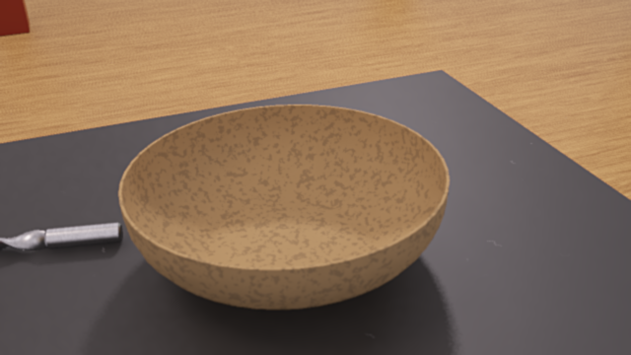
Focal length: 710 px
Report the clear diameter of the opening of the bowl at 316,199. 14 cm
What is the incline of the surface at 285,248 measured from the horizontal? 0°
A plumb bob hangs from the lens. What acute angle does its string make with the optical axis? 60°
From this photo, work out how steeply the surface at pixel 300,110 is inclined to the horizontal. 87°
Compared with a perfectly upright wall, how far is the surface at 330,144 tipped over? 31°
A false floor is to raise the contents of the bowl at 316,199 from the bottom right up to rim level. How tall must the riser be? 4 cm
